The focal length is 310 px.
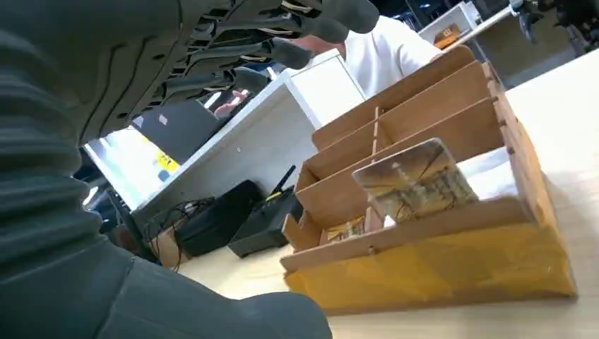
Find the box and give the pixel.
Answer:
[438, 271]

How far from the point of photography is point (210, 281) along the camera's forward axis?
62.2 cm

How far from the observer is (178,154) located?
787mm

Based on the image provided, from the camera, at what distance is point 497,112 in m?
0.199
